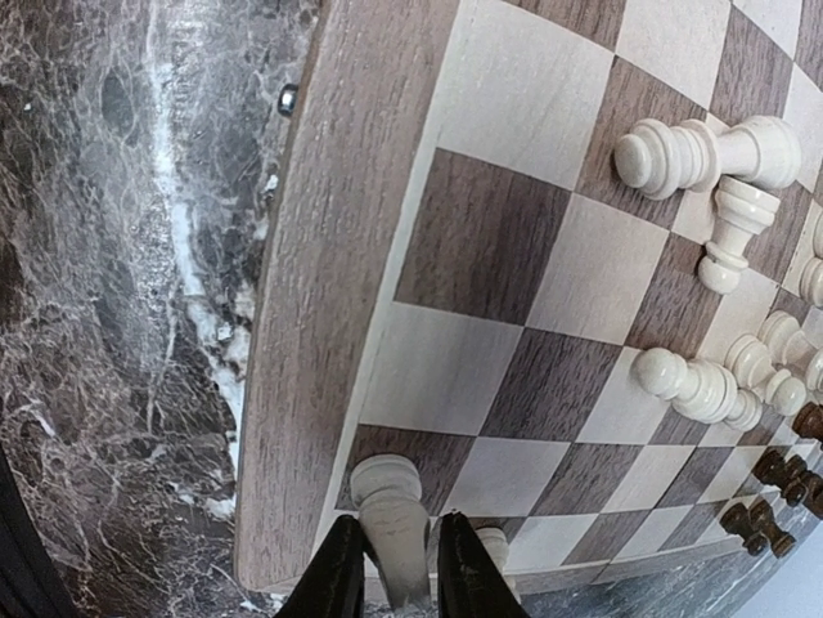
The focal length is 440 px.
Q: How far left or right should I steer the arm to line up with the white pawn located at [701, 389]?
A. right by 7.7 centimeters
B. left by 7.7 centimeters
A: A
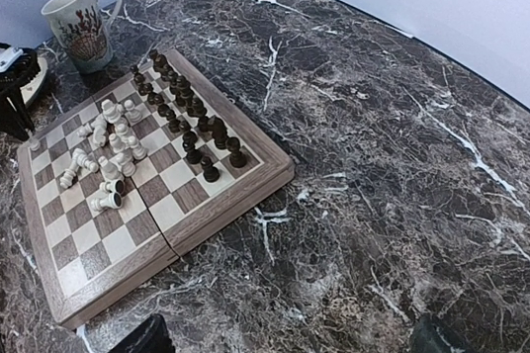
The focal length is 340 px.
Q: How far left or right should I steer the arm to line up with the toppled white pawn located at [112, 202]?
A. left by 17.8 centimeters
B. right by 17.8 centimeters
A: A
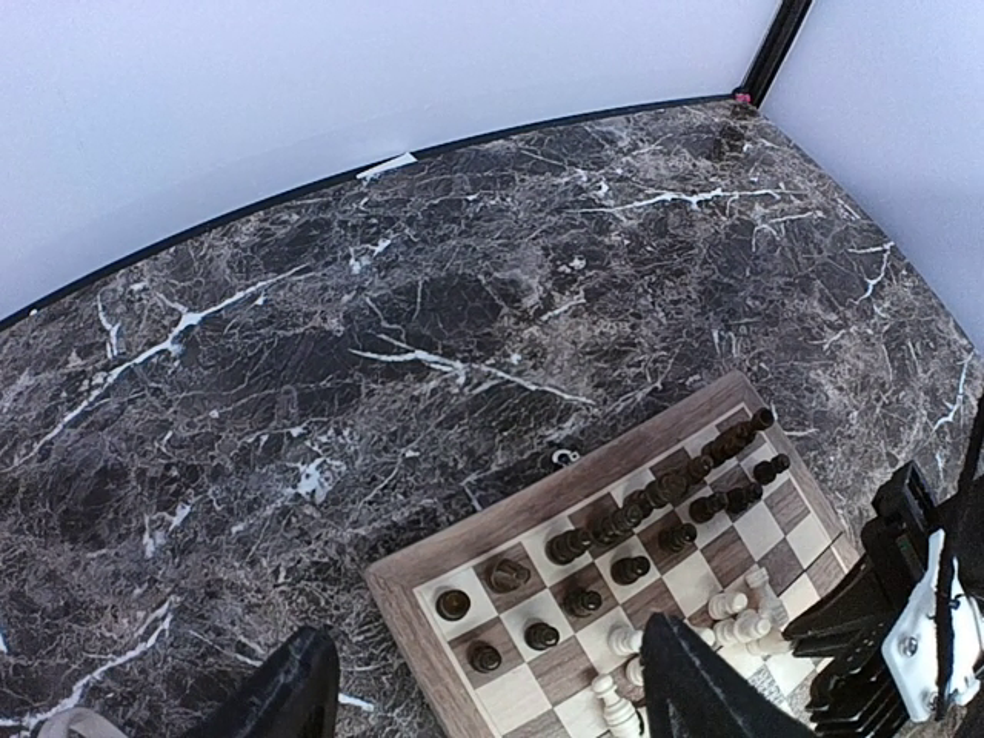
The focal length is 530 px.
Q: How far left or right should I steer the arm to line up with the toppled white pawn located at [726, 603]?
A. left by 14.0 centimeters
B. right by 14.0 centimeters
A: B
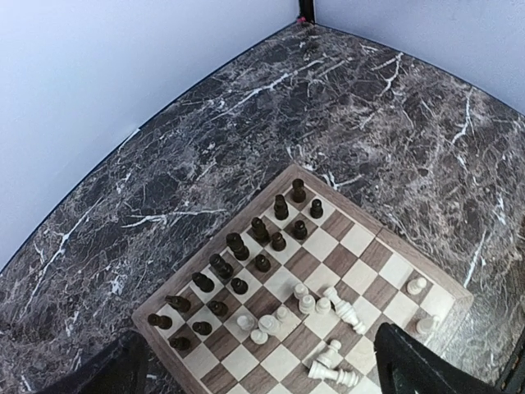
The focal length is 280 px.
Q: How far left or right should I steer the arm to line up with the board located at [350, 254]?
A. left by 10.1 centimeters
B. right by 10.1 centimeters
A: B
